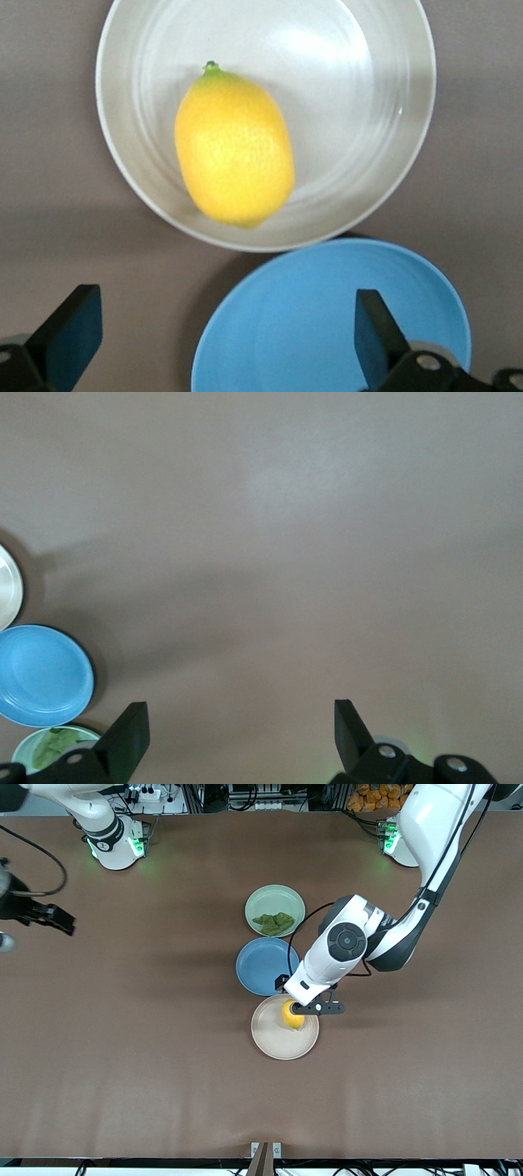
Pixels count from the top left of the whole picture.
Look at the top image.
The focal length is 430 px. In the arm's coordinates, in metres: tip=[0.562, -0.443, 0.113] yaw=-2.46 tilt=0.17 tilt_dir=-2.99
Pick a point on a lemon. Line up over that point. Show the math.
Lemon: at (233, 147)
Going straight down, the gripper lands at: (214, 219)
Gap right in the image ≈ 0.009 m
Gap up in the image ≈ 0.052 m
Image right, in the arm's axes = (cos(yaw), sin(yaw)) = (cos(-2.46), sin(-2.46)) = (-0.777, -0.630)
Image up, in the arm's axes = (-sin(yaw), cos(yaw)) = (0.630, -0.777)
Move = gap right · image right + gap up · image up = 0.009 · (-0.777, -0.630) + 0.052 · (0.630, -0.777) = (0.026, -0.046) m
Target = tip + move = (0.562, -0.443) + (0.026, -0.046) = (0.588, -0.489) m
Length of the move = √(0.026² + (-0.046)²) = 0.053 m
Already lined up (within 0.02 m)? 0.053 ≥ 0.02, so no
